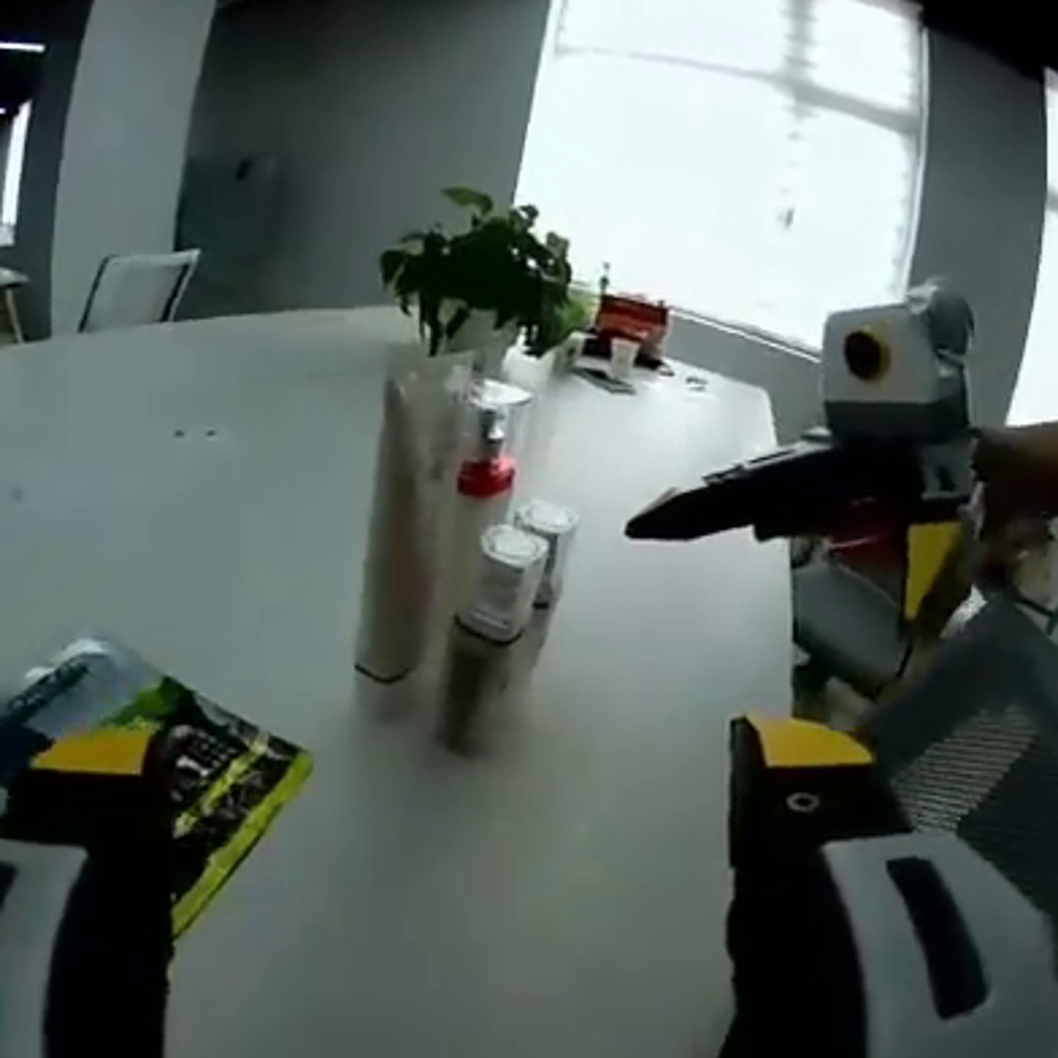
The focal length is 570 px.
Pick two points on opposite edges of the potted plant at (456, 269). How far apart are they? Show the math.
Physical size ≈ 35.1 cm
Opposite edges: (382, 268), (569, 273)
Size in the image = √((569 - 382)² + (273 - 268)²) = 187 px
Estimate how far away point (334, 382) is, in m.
0.85
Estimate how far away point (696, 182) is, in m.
2.10
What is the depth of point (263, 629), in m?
0.33
